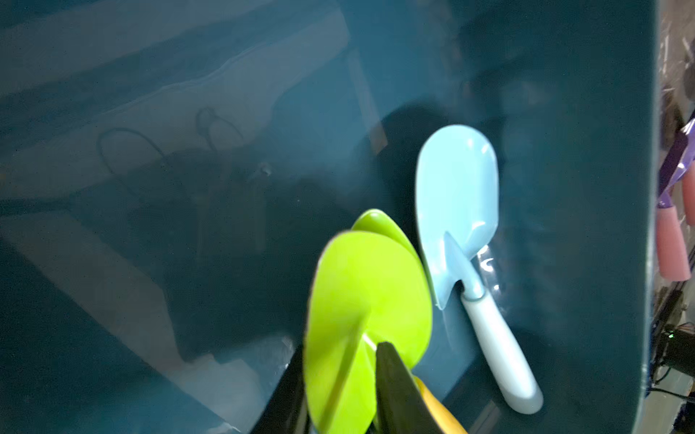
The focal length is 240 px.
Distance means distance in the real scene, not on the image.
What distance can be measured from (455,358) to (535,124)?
0.470 ft

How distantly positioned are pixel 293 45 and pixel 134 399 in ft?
0.438

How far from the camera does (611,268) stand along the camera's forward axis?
12.1cm

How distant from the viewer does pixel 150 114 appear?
3.00 inches

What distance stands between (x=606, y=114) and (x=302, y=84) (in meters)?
0.119

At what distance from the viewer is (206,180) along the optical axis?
8.6cm

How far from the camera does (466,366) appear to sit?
17.4 cm

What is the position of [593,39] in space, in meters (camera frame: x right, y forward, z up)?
(0.089, 0.087, 0.060)

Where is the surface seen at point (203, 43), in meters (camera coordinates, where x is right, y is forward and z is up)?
(-0.046, 0.079, 0.053)

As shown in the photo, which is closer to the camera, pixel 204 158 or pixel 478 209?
pixel 204 158

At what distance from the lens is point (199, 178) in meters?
0.085

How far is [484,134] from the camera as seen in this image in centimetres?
13.0

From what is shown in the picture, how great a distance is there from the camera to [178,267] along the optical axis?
86mm

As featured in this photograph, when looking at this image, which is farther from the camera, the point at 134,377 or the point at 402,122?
the point at 402,122

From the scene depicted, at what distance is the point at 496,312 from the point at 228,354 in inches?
5.93

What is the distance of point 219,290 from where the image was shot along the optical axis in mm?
94

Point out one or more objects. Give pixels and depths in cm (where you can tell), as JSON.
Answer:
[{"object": "blue shovel", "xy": [457, 196], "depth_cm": 12.5}, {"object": "green shovel", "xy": [360, 300]}]
